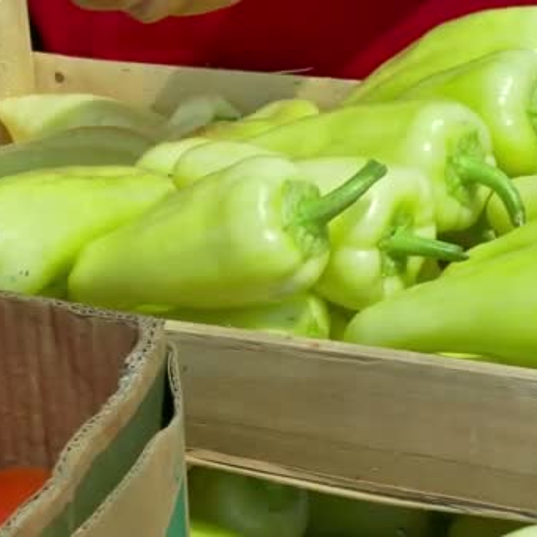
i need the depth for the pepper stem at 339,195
35.5 inches
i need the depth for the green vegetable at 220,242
36.2 inches
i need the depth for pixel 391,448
34.4 inches
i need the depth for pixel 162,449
29.6 inches
